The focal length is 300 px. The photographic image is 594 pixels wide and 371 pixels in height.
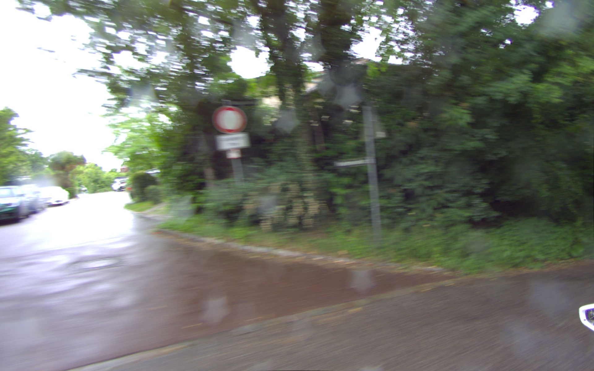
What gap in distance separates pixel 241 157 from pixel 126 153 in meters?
6.67

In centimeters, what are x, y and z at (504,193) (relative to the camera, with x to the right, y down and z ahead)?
(520, 13, 773)

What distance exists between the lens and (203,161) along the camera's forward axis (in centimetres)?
854

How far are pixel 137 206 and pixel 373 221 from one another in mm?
11107

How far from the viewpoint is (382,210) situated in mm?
6827

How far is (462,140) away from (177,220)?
6645mm

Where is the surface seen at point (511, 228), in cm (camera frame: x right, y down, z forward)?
(533, 97, 764)

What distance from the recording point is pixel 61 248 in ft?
20.6

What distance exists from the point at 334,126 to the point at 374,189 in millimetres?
1700

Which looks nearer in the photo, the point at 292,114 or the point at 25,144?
the point at 292,114

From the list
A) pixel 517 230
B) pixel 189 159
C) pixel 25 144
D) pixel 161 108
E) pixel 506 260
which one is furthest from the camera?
pixel 25 144

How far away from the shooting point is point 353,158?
659 cm

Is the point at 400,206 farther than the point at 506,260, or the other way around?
the point at 400,206

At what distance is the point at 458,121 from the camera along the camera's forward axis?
542cm

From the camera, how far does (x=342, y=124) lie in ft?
23.3

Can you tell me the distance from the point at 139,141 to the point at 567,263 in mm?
14436

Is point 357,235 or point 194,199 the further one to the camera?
point 194,199

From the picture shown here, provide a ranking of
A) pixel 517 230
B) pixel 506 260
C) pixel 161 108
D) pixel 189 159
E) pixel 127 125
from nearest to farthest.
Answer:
pixel 506 260 → pixel 517 230 → pixel 161 108 → pixel 189 159 → pixel 127 125

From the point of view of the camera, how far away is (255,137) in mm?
7713

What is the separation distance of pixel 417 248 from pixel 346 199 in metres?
1.99

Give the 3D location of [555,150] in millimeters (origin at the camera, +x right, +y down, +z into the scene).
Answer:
(7190, -1009, 8555)

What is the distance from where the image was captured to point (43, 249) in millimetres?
6591

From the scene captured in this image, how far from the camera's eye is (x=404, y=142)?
666 cm
